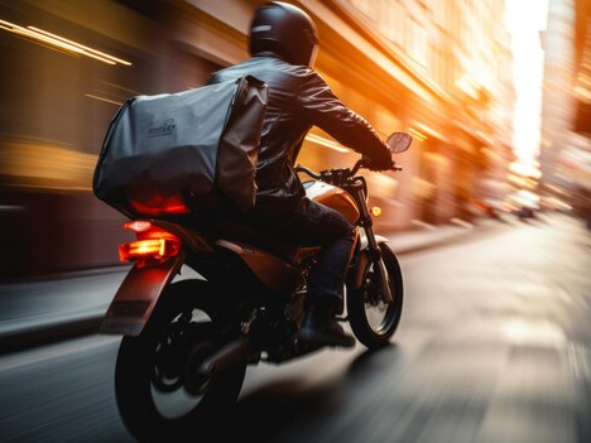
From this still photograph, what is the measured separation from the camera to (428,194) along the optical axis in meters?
21.3

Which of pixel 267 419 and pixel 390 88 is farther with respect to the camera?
pixel 390 88

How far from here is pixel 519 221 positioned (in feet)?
145

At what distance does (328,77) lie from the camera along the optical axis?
13405 mm

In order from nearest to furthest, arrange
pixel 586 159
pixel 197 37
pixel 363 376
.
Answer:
1. pixel 363 376
2. pixel 197 37
3. pixel 586 159

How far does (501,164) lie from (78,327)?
54901 mm

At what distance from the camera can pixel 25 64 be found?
6002 millimetres

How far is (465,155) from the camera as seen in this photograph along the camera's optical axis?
28096 millimetres

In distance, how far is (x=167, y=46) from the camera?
7.71 metres

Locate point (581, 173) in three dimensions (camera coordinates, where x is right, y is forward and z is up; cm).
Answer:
(3352, 6227, 562)

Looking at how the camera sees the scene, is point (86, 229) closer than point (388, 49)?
Yes

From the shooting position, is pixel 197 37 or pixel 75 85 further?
pixel 197 37

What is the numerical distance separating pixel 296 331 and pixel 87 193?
4.94 meters

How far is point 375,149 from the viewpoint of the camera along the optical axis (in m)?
3.07

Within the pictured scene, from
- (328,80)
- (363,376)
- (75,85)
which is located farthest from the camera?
(328,80)

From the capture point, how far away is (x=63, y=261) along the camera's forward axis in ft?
20.7

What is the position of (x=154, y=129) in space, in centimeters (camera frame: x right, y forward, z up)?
(-56, 210, 37)

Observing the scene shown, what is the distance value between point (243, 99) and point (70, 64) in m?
5.37

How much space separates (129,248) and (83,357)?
1.71 meters

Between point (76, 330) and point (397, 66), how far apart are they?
14.9 metres

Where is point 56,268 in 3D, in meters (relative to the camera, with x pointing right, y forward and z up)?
(-2.81, 6.19, -0.55)

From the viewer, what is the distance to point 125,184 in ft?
6.80

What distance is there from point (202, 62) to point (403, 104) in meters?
11.1
